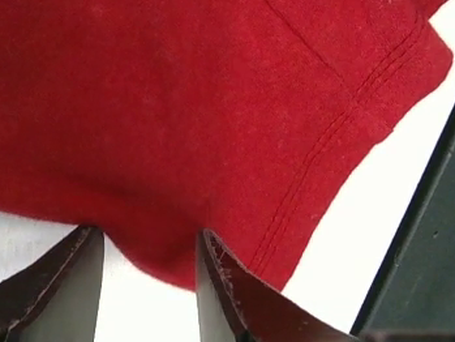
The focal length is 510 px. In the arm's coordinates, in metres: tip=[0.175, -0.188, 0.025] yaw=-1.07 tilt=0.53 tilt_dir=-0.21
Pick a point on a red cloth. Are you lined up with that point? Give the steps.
Red cloth: pixel (154, 51)
Spot straight below the gripper: (135, 219)
Gap right in the image ≈ 0.008 m
Gap up in the image ≈ 0.052 m
Image right, in the arm's axes = (cos(yaw), sin(yaw)) = (cos(-1.07), sin(-1.07)) = (0.480, -0.877)
Image up, in the arm's axes = (-sin(yaw), cos(yaw)) = (0.877, 0.480)
Move = gap right × image right + gap up × image up = 0.008 × (0.480, -0.877) + 0.052 × (0.877, 0.480) = (0.049, 0.018) m
New position = tip + move = (0.175, -0.188) + (0.049, 0.018) = (0.224, -0.170) m
Distance to move = √(0.049² + 0.018²) = 0.052 m
Lined up (within 0.02 m)? 0.052 ≥ 0.02, so no
